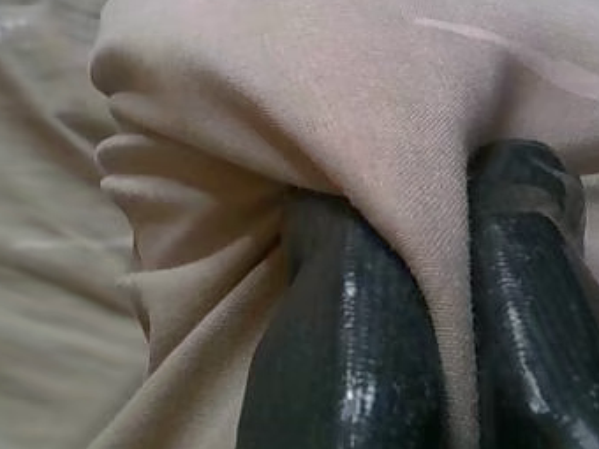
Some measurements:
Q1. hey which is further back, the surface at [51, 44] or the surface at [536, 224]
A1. The surface at [51, 44]

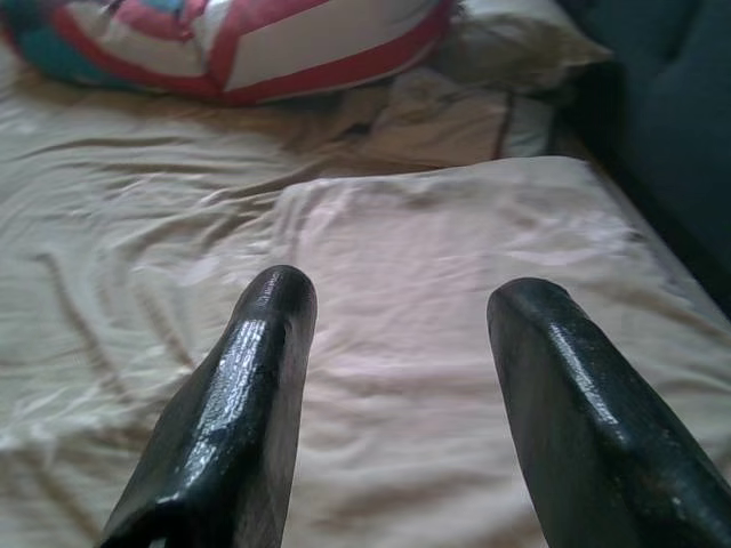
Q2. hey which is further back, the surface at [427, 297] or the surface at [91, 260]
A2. The surface at [91, 260]

